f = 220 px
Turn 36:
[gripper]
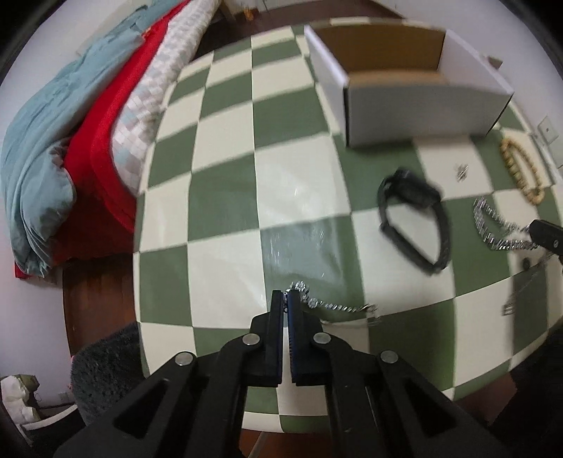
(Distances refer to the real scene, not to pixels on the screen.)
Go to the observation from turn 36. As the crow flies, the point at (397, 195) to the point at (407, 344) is 114 mm.
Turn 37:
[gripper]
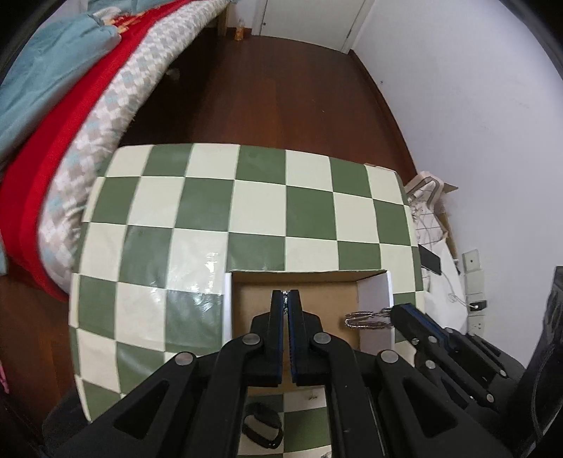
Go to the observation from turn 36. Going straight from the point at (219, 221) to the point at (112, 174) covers 269 mm.
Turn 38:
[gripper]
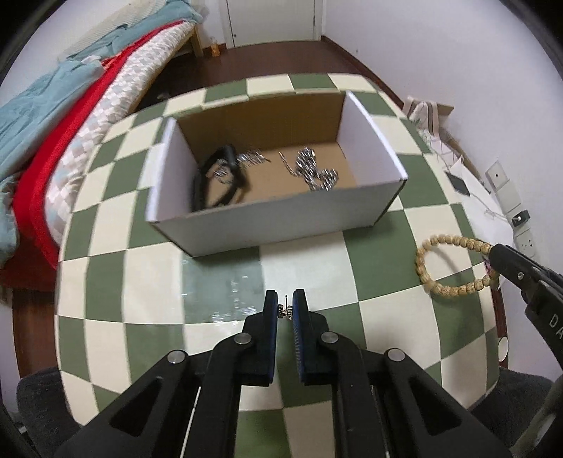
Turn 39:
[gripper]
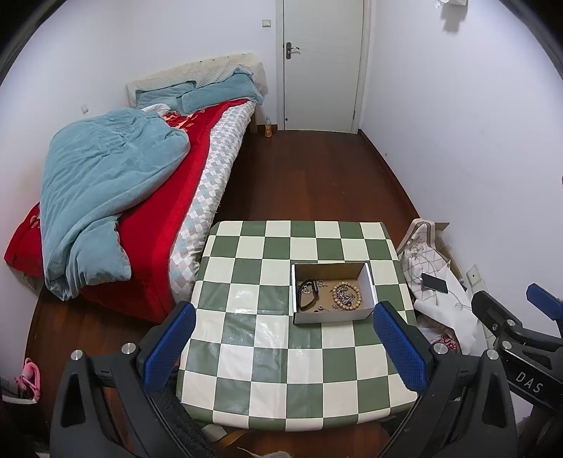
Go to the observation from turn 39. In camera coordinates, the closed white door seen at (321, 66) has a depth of 1630 mm.
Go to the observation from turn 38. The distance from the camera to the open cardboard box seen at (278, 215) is 144 mm.
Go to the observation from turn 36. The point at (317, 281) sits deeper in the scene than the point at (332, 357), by 89 mm.
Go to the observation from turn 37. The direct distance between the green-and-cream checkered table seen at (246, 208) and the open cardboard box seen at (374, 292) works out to 199 mm.
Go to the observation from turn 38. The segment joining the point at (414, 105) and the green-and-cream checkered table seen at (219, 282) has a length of 731 mm.
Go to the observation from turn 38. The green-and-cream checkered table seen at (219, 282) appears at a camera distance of 176 mm.
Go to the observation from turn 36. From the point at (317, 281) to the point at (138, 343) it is 245 mm.
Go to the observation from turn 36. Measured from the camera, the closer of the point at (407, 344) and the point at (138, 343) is the point at (407, 344).
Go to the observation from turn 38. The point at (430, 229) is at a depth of 190 mm.
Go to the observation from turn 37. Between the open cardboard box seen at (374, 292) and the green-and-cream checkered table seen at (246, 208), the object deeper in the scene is the green-and-cream checkered table.
